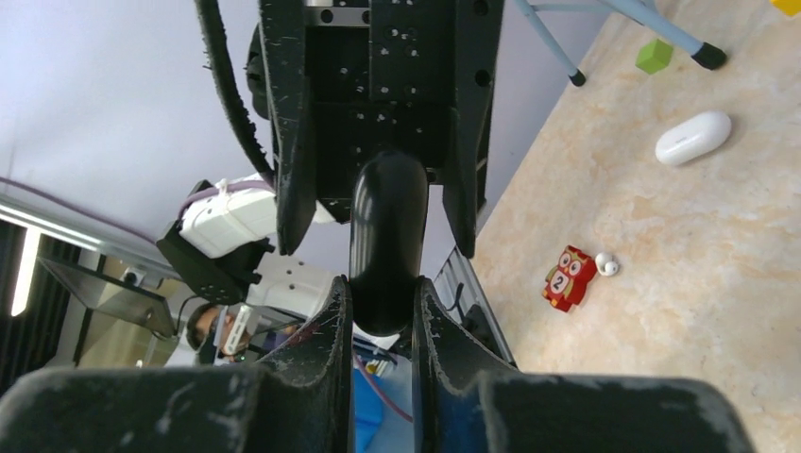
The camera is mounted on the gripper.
In this image, is the red owl toy narrower than 80 millimetres? Yes or no?
Answer:
yes
Please determine how far apart the white earbud near (607, 264) and the red owl toy near (571, 274) are.
Answer:
45 millimetres
What would the red owl toy measure tip to tip?
Answer:
71 millimetres
